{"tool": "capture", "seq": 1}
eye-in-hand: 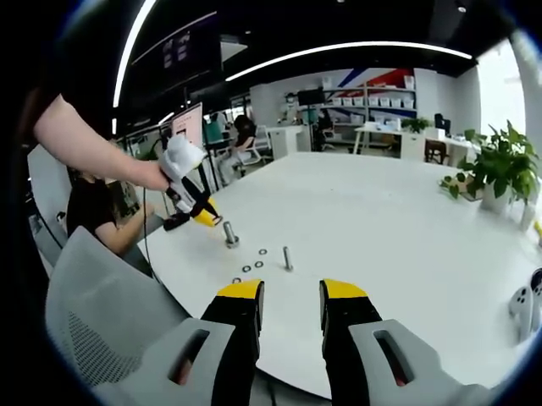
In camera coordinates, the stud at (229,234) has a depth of 0.42m.
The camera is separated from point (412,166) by 0.82m.
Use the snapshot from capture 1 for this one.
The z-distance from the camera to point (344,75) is 4.19m.
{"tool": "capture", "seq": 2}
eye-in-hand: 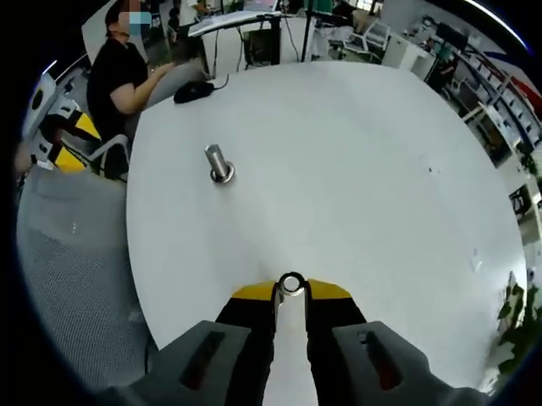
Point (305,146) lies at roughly 0.29m from the camera.
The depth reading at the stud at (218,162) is 0.22m.
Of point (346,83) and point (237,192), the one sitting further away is point (346,83).
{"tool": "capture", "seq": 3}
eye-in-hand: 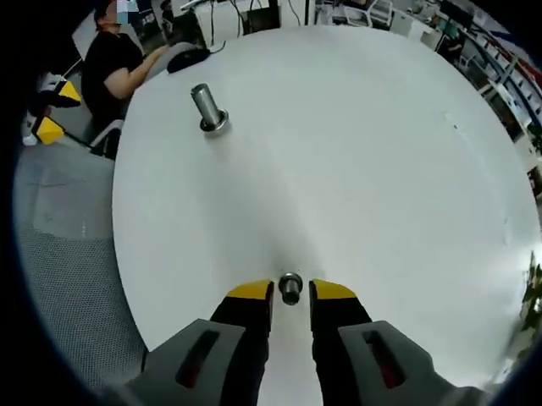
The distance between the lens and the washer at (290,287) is 0.12m.
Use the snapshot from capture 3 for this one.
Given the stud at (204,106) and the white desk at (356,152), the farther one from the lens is the white desk.
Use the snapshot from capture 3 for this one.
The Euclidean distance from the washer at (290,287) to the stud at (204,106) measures 0.19m.
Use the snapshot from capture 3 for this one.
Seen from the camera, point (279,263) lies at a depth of 0.15m.
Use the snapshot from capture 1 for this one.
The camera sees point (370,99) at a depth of 3.99m.
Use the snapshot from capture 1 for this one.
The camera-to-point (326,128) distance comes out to 4.20m.
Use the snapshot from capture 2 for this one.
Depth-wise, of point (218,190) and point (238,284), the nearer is point (238,284).
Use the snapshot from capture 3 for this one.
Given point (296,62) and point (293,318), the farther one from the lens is point (296,62).
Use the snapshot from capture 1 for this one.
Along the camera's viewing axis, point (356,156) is 1.06m out.
